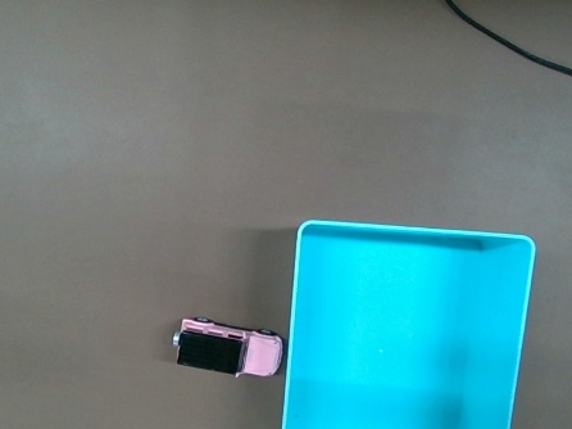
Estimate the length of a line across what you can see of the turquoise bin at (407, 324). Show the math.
Real size ≈ 25.3 cm
Edge pixels: (288, 364), (515, 383)
Apparent size = √((515 − 288)² + (383 − 364)²) = 228 px
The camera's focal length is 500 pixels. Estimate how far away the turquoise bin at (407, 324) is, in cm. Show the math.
Depth = focal length × real size / apparent size = 500 × 25.3 / 228 = 55.5 cm
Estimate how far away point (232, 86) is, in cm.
58.2
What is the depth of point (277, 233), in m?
0.602
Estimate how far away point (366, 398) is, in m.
0.622
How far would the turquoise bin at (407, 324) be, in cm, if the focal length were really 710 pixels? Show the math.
Depth = focal length × real size / apparent size = 710 × 25.3 / 228 = 78.8 cm
